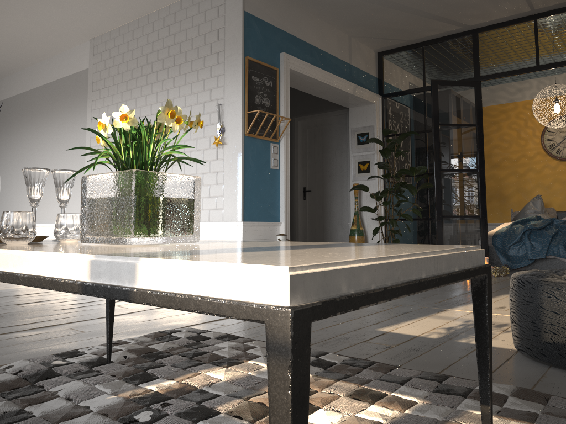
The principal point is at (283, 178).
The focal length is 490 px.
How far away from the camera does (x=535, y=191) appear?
795 cm

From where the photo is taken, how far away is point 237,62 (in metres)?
4.67

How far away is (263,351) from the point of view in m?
2.06

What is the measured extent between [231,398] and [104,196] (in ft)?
2.53

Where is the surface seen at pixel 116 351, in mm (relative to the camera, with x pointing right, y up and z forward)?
(-692, -723, 2038)

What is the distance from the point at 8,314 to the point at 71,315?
42 cm

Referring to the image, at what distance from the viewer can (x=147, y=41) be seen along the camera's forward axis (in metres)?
5.60

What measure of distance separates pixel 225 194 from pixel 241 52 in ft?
4.46

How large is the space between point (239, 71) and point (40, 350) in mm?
3117

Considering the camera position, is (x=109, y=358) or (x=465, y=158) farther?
(x=465, y=158)

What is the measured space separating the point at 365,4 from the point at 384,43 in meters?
1.24

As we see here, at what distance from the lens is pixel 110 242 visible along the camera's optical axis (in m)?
1.15

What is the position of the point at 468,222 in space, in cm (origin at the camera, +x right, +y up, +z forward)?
(221, -52, 581)

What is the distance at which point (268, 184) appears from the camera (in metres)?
4.84

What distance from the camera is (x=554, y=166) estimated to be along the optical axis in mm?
7808

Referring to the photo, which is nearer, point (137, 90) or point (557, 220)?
point (137, 90)

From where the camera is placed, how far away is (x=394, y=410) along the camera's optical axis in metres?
1.41

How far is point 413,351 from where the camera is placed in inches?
84.6

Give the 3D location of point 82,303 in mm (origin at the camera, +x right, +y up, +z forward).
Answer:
(-1447, -906, 3531)

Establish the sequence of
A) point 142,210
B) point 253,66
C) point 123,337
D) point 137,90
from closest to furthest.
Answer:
point 142,210
point 123,337
point 253,66
point 137,90

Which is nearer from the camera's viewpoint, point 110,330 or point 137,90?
point 110,330

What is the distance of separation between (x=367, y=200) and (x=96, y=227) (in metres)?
5.73

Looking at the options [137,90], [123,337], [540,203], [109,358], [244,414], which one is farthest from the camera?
[540,203]
